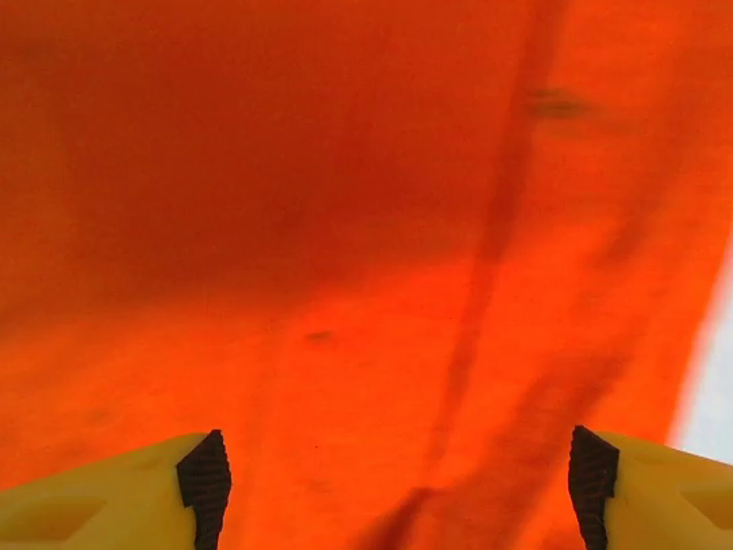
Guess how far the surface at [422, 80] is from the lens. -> 14 cm
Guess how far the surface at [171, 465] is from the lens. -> 8 cm
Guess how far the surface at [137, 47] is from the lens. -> 14 cm
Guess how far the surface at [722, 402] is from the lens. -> 18 cm
